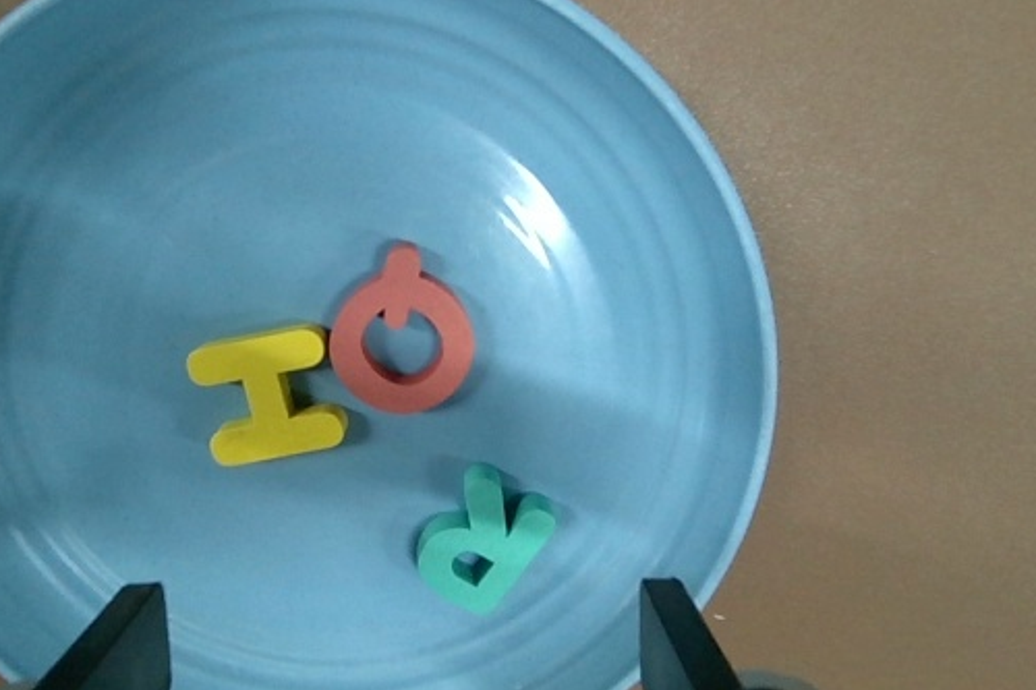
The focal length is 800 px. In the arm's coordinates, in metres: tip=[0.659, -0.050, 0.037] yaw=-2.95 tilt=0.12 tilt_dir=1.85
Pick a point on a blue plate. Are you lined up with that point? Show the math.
Blue plate: at (189, 146)
Spot straight below the gripper: (411, 504)
Error right in the picture ≈ -0.047 m
Error up in the picture ≈ 0.089 m
Picture right, in the arm's axes = (cos(yaw), sin(yaw)) = (cos(-2.95), sin(-2.95)) = (-0.982, -0.190)
Picture up, in the arm's axes = (-sin(yaw), cos(yaw)) = (0.190, -0.982)
Move = error right * picture right + error up * picture up = -0.047 * (-0.982, -0.190) + 0.089 * (0.190, -0.982) = (0.063, -0.078) m
Goal = tip + move = (0.659, -0.050) + (0.063, -0.078) = (0.722, -0.128) m
Distance to move = sqrt(0.063^2 + (-0.078)^2) = 0.100 m
Lined up (within 0.02 m)? 0.100 >= 0.02, so no
